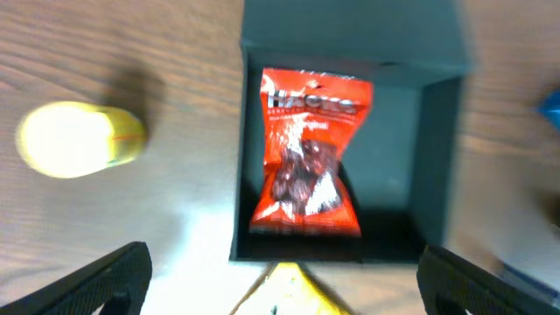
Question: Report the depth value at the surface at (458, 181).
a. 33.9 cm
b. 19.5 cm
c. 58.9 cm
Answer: a.

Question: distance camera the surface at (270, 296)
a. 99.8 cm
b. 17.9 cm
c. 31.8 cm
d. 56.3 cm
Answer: c.

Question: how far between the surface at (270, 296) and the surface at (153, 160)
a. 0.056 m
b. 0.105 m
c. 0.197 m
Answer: c.

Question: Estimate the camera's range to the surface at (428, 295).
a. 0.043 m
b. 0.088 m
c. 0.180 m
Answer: b.

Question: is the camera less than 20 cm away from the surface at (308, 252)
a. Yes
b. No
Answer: b.

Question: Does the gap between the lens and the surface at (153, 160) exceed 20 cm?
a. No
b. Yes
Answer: b.

